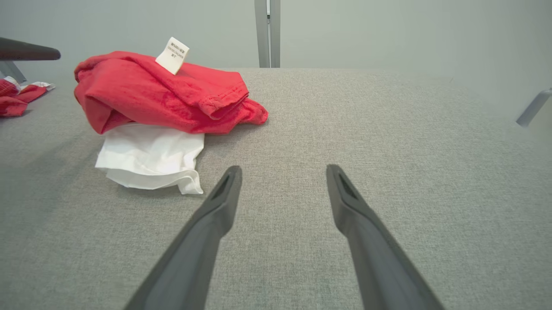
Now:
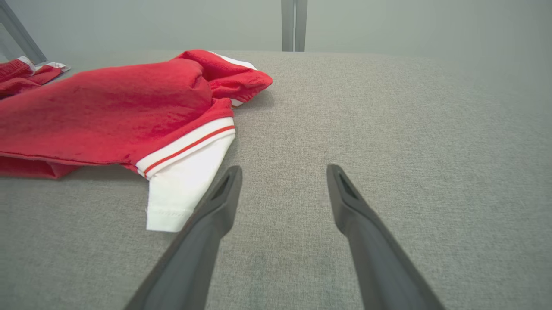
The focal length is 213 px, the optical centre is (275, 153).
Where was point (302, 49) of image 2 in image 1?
[278, 65]
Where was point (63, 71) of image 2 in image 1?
[47, 90]
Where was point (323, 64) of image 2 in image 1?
[292, 79]
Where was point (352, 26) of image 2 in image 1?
[322, 44]
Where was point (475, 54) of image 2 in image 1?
[431, 65]
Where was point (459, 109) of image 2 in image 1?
[405, 112]
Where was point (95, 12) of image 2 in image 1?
[77, 33]
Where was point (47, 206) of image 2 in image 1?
[40, 210]
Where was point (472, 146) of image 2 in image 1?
[414, 142]
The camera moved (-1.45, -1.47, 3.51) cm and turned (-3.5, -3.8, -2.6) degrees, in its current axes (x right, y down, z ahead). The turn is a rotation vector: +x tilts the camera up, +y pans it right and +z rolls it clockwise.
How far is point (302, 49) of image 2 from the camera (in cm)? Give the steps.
In image 1: (278, 65)
Lens distortion: small
With the camera's turn undone = (278, 65) rotated by (3.5, 3.8, 2.6) degrees = (297, 50)
Disparity in x = 297 - 302 = -5 px, too small to triangulate
Estimated depth ≈ 70.5 cm
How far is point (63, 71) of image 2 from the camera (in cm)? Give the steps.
In image 1: (47, 90)
Lens distortion: too large to triangulate
Estimated depth ≈ 37.9 cm
